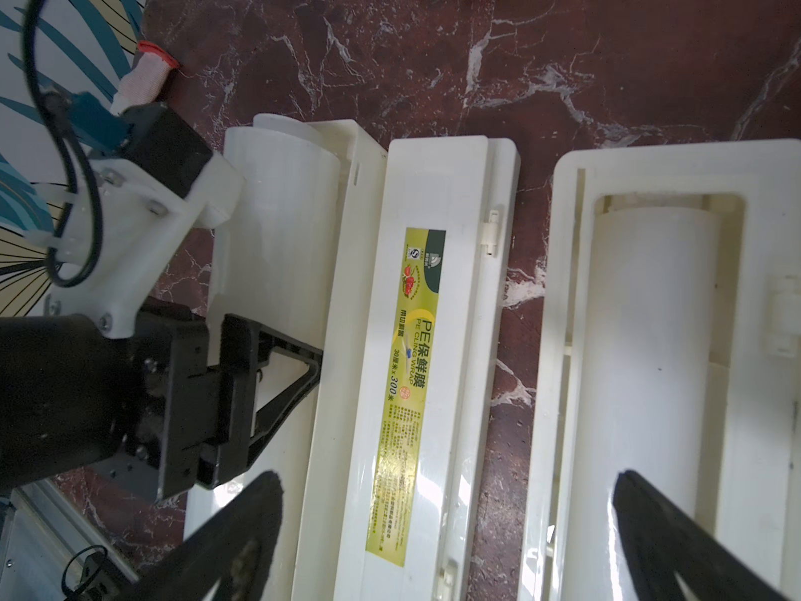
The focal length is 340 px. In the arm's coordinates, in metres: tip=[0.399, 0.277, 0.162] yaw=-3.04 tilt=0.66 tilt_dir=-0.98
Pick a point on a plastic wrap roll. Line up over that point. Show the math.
Plastic wrap roll: pixel (656, 245)
Where the gripper would land: (521, 399)
Offset right in the picture ≈ 0.069 m
Offset up in the picture ≈ 0.077 m
Picture right, in the arm's axes = (cos(yaw), sin(yaw)) = (cos(-3.04), sin(-3.04)) = (-0.995, -0.101)
Picture up, in the arm's axes = (-sin(yaw), cos(yaw)) = (0.101, -0.995)
Move = offset right × picture right + offset up × picture up = 0.069 × (-0.995, -0.101) + 0.077 × (0.101, -0.995) = (-0.061, -0.084) m
New position = tip + move = (0.399, 0.277) + (-0.061, -0.084) = (0.338, 0.193) m
Length of the move = √((-0.061)² + (-0.084)²) = 0.104 m
Lined up to begin with (within 0.02 m)? 0.104 ≥ 0.02, so no
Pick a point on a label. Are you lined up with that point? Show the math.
Label: pixel (415, 322)
Where the gripper would land: (521, 399)
Offset right in the picture ≈ -0.065 m
Offset up in the picture ≈ 0.049 m
Picture right, in the arm's axes = (cos(yaw), sin(yaw)) = (cos(-3.04), sin(-3.04)) = (-0.995, -0.101)
Picture up, in the arm's axes = (-sin(yaw), cos(yaw)) = (0.101, -0.995)
Move = offset right × picture right + offset up × picture up = -0.065 × (-0.995, -0.101) + 0.049 × (0.101, -0.995) = (0.070, -0.042) m
New position = tip + move = (0.399, 0.277) + (0.070, -0.042) = (0.469, 0.235) m
Length of the move = √(0.070² + (-0.042)²) = 0.082 m
Lined up (within 0.02 m)? 0.082 ≥ 0.02, so no
